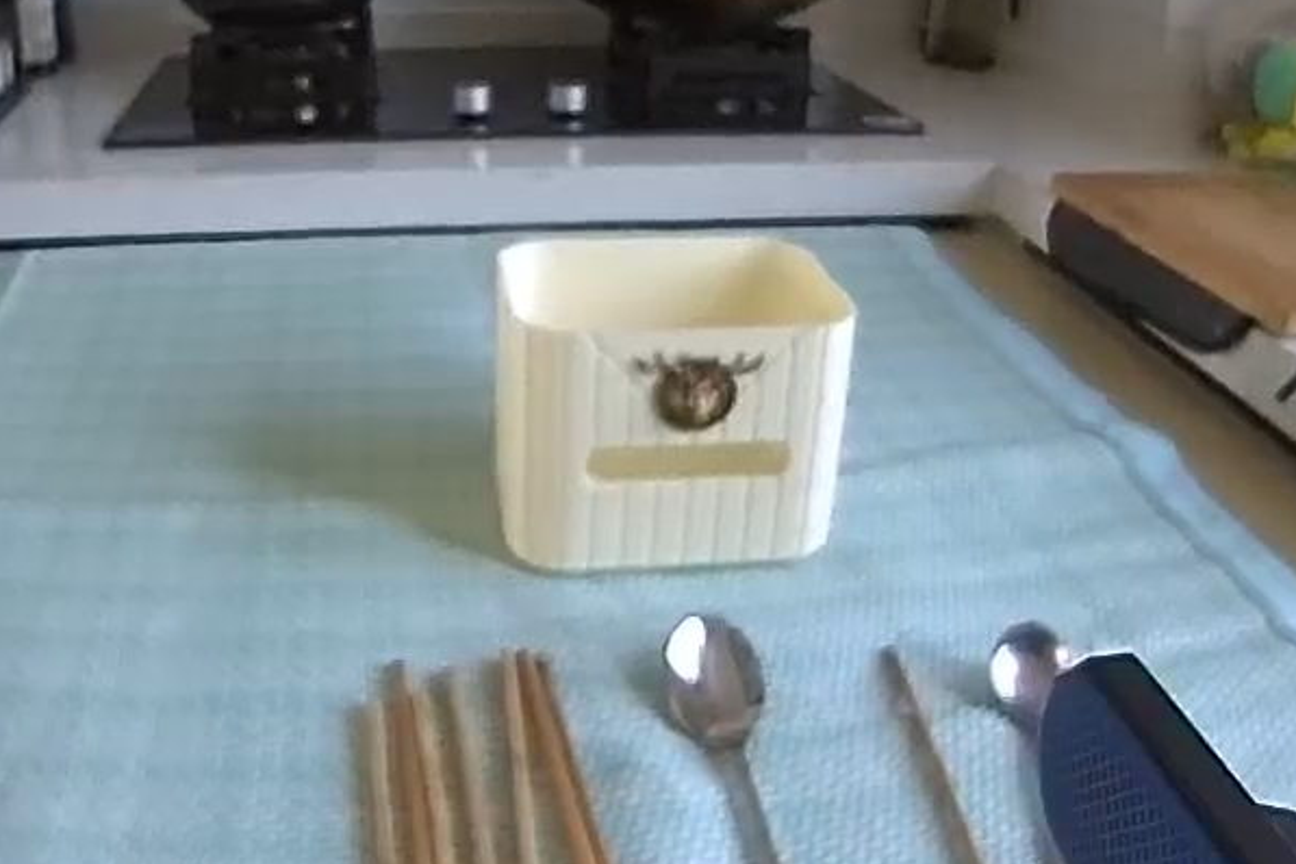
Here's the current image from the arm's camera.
- Grasp planning: width of the cream utensil holder at (669, 376)? Round it.
- 16 centimetres
- What's the camera depth reading for the cream utensil holder at (669, 376)? Round it.
- 58 centimetres
- Please determine how far apart the cream utensil holder at (669, 376) and the steel spoon at (717, 689) are. Round it.
- 14 centimetres
- What depth would a depth sensor at the camera report for the steel spoon at (717, 689)? Round it.
- 51 centimetres
